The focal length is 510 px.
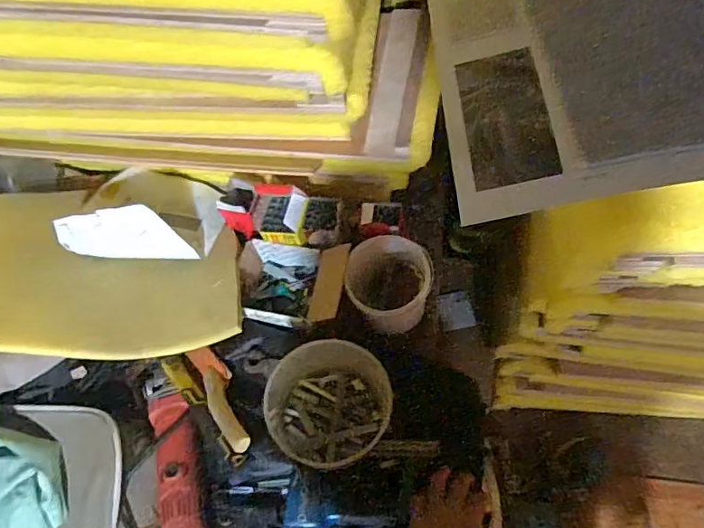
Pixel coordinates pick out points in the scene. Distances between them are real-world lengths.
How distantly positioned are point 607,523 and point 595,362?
38.6cm

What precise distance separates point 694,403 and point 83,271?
1352 millimetres

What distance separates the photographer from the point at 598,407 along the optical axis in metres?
1.220

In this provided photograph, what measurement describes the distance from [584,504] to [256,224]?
102.2 cm

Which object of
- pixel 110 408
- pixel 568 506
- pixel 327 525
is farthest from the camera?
pixel 568 506

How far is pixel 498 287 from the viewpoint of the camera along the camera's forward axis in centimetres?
112.1

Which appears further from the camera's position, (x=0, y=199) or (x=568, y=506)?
(x=568, y=506)

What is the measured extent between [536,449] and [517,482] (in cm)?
9.2

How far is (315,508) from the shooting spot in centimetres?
62.2

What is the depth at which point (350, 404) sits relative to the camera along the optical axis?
2.163 feet

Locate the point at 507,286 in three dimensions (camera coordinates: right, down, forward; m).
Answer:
(0.352, 0.051, 1.109)

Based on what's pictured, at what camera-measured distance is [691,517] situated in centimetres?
112.7

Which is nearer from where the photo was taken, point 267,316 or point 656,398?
point 267,316

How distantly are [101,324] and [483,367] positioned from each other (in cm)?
79.8

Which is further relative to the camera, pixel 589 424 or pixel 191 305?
pixel 589 424

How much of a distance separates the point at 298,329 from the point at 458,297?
0.551 metres

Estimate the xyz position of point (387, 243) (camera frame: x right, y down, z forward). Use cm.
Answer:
(5.4, -2.8, 73.2)

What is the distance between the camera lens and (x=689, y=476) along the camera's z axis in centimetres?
117.0

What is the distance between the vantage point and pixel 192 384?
71.8cm

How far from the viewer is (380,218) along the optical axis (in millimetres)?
756

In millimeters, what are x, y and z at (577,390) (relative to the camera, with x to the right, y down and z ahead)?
(561, 313, 1196)

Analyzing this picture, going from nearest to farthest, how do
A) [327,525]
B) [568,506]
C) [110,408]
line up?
[327,525] → [110,408] → [568,506]

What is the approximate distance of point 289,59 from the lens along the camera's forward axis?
0.614m
